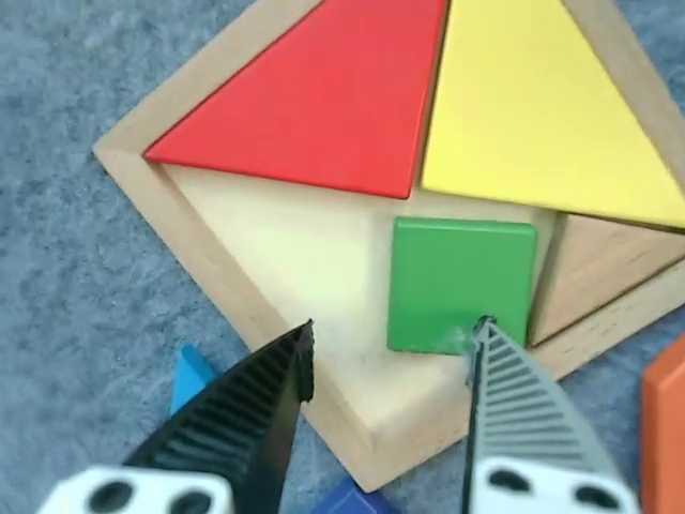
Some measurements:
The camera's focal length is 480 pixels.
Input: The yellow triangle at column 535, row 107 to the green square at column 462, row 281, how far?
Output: My estimate is 1.7in.
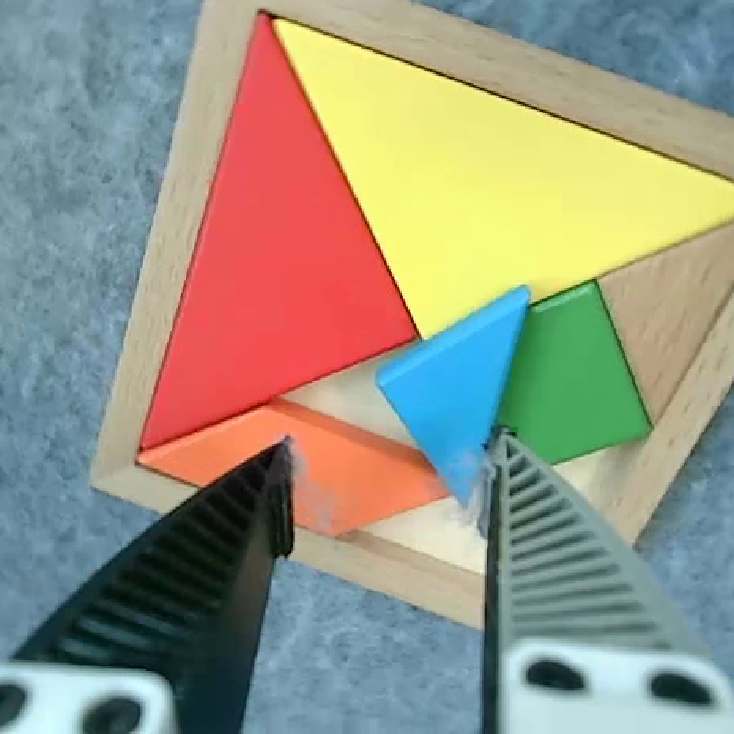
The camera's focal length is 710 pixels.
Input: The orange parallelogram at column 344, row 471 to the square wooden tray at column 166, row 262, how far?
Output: My estimate is 2.3in.
